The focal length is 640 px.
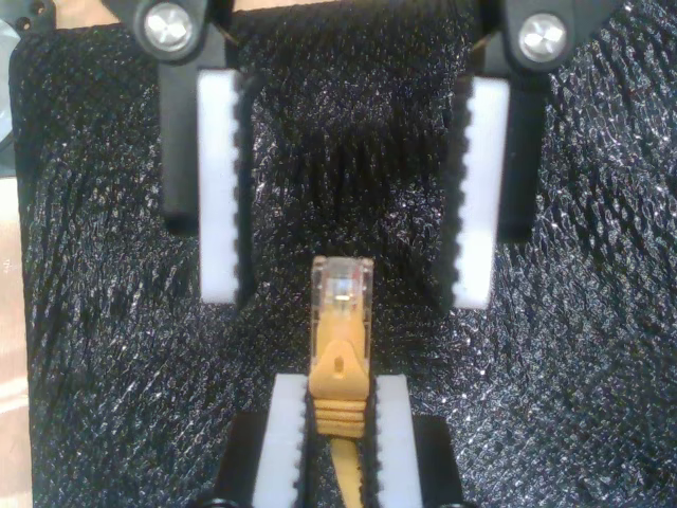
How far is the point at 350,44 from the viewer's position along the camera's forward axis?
40.2cm

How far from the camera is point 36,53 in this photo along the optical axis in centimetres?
41.8

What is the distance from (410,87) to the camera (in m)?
0.398

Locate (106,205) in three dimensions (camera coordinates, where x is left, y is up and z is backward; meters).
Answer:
(0.151, 0.029, -0.408)

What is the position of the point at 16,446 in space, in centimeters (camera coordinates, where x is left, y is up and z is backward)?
(20.9, -12.3, -41.0)

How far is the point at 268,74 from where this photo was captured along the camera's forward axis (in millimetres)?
405

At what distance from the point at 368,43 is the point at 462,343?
0.193 m

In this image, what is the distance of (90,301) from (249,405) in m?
0.120

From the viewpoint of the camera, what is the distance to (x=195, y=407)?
0.398m

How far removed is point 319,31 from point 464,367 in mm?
225

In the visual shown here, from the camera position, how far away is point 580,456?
0.377 metres

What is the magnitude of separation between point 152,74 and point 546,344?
0.965ft

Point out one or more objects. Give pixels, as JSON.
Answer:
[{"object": "yellow network cable", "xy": [339, 365]}]

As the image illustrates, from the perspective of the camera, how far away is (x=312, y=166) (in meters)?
0.399

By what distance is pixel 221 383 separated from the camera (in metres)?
0.397
